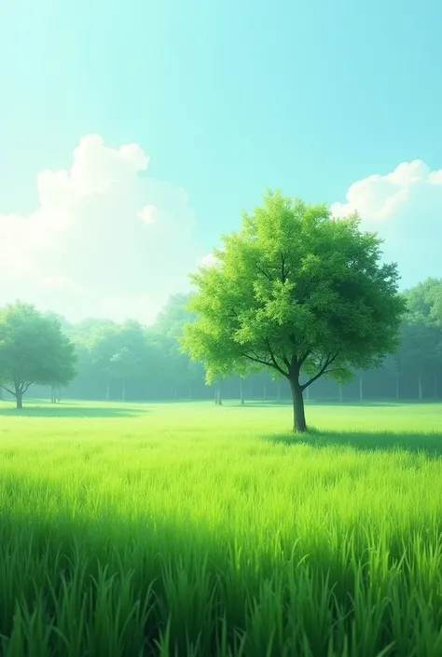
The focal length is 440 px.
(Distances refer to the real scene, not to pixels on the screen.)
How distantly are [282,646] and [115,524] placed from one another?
2.52 m

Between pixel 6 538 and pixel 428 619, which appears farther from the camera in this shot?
pixel 6 538

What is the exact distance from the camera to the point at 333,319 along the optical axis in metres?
22.0

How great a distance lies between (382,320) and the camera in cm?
2292

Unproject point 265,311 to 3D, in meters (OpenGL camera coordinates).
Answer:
(2.15, 0.82, -21.48)

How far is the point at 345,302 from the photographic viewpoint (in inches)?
867

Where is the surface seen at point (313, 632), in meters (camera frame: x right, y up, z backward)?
(0.51, -1.66, -2.41)

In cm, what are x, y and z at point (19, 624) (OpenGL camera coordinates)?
(-96, -141, -210)

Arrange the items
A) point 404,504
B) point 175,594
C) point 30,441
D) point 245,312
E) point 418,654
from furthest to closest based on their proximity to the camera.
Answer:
point 245,312 > point 30,441 > point 404,504 > point 175,594 > point 418,654

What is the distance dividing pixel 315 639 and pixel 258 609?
1.10 feet

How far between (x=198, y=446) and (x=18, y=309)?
5790 centimetres

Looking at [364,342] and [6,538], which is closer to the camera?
[6,538]

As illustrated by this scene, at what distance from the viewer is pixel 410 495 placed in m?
6.01

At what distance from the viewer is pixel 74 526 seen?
4250mm

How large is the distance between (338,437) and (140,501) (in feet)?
54.0

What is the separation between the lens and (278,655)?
7.57ft

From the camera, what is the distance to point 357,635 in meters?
2.50

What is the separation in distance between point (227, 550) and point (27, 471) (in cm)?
701

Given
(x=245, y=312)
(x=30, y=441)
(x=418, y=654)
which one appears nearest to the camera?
(x=418, y=654)

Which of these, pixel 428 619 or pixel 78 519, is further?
pixel 78 519

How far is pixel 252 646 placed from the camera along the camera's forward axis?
228 centimetres

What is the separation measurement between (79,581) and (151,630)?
608 millimetres

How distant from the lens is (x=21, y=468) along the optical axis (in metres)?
9.73
